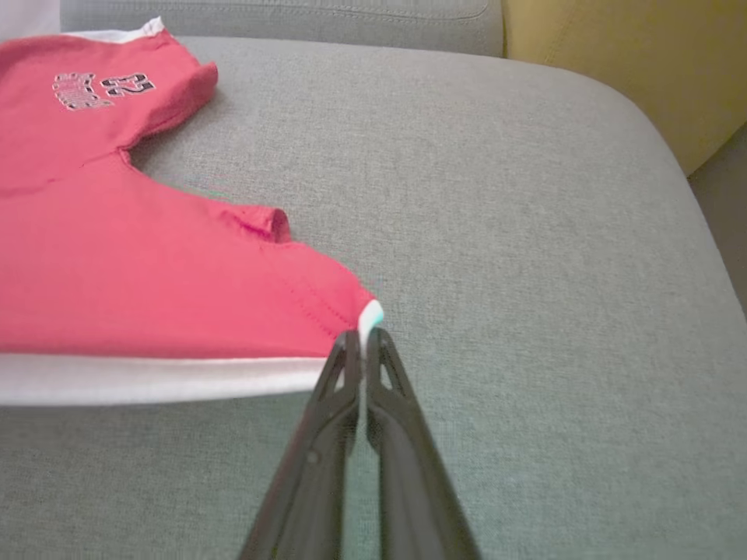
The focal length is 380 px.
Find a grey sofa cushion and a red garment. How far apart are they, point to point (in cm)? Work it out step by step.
Grey sofa cushion: at (456, 26), depth ≈ 43.3 cm
Red garment: at (37, 253), depth ≈ 18.3 cm
Gap across the image ≈ 40.3 cm
Depth gap = 43.3 - 18.3 = 25.0 cm
Distance = √(gap across the image² + depth gap²) = √(40.3² + 25.0²) = 47.4 cm
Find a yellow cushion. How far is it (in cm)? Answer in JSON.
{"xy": [698, 57], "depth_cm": 38.3}
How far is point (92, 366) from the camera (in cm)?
15.2
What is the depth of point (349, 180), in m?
0.243
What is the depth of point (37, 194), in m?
0.207
